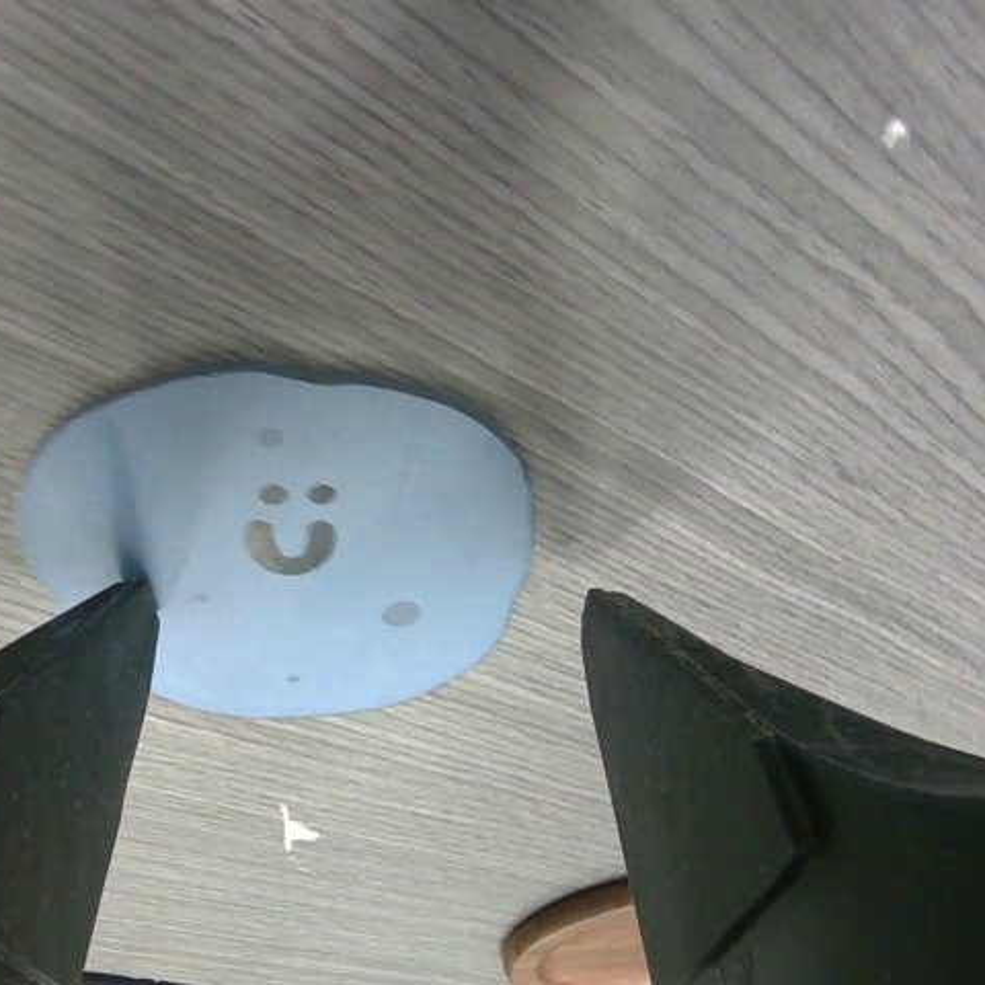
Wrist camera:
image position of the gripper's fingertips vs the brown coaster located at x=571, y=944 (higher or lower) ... higher
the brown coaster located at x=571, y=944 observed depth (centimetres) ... 27.5
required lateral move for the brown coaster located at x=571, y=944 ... right
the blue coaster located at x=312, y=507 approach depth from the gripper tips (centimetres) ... 0.8
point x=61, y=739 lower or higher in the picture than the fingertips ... lower
